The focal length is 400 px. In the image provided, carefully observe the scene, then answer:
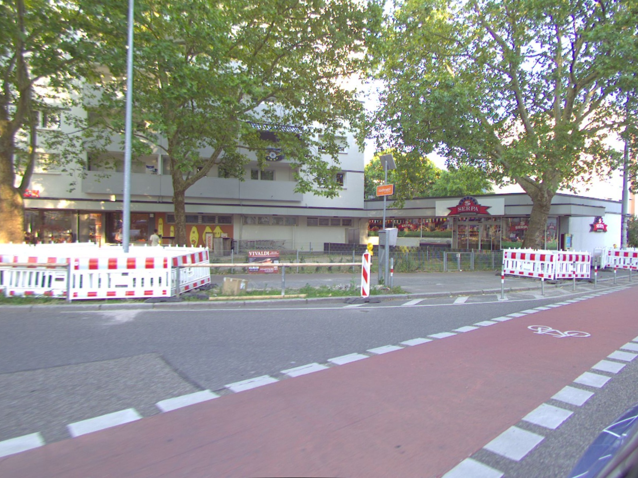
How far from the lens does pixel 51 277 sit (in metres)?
12.1

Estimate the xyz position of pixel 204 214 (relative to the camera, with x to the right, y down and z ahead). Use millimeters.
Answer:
(-8316, -1687, 28355)

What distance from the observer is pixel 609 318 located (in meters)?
7.93

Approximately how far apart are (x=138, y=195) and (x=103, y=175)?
96.7 inches

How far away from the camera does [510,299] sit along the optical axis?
34.5 ft

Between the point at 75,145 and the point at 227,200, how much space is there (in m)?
10.2

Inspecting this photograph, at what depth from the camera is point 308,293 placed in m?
10.1

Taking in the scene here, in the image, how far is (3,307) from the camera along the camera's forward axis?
767cm

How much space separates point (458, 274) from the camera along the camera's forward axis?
16.1 meters

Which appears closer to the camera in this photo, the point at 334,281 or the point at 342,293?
the point at 342,293

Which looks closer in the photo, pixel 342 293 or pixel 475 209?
pixel 342 293

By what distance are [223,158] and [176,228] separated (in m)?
7.93

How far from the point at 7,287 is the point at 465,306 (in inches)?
404

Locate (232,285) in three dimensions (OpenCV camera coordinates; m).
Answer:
(-2.15, 1.13, 9.77)

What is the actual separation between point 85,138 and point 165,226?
7.44 metres

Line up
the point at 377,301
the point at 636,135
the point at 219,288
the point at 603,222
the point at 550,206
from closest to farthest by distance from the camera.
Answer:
the point at 377,301, the point at 219,288, the point at 550,206, the point at 636,135, the point at 603,222

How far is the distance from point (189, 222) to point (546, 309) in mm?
23960

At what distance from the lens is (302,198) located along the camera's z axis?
30.1 meters

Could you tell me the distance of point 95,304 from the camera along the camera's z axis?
26.6 feet

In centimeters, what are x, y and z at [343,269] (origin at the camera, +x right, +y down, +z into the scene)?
(99, 122, 1647)

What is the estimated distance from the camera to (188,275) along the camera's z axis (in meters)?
9.93

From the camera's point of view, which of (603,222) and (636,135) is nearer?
(636,135)

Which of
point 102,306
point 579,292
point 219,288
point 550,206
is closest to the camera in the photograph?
point 102,306
